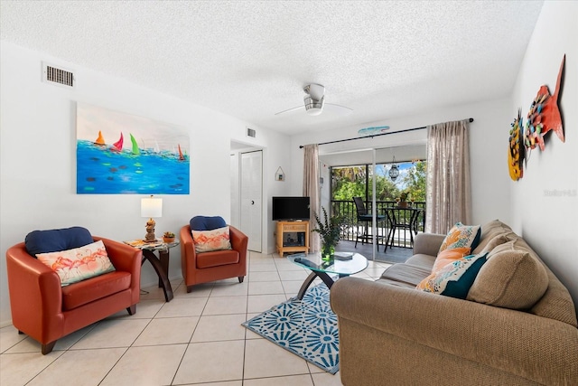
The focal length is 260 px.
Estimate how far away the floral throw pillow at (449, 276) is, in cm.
122.2
